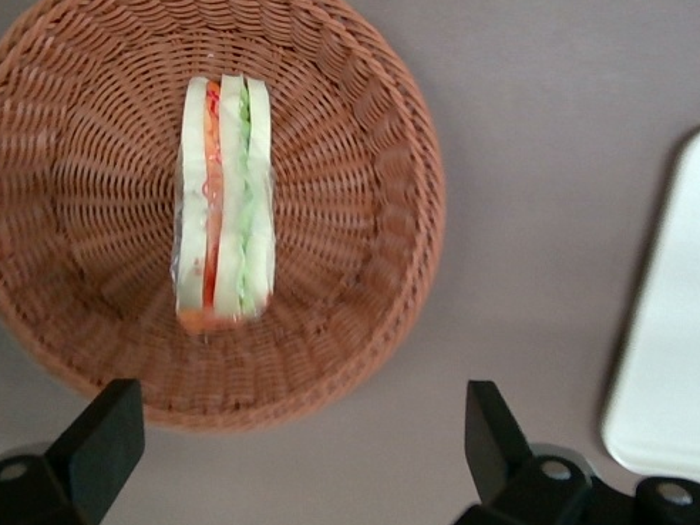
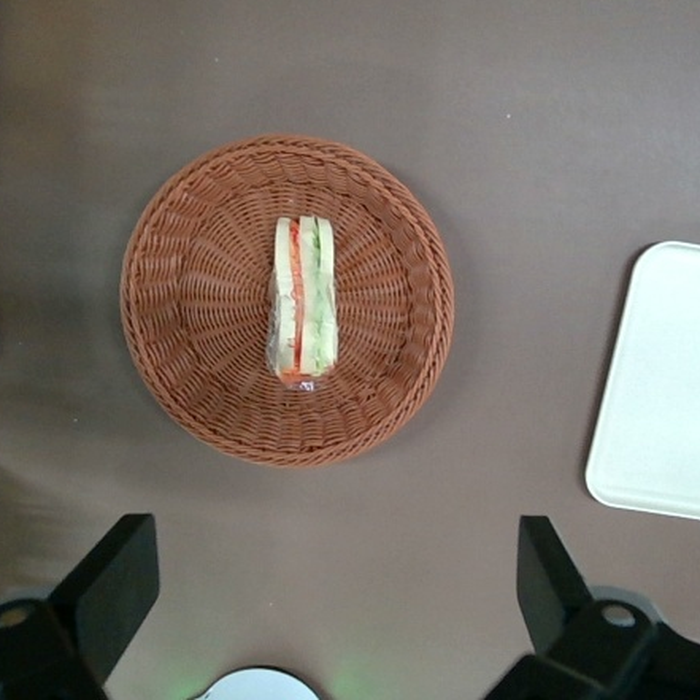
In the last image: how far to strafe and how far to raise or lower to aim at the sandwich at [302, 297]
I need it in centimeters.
left by 5.6; up by 1.9

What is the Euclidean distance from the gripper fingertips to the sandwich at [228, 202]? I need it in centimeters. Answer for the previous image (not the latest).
15.5

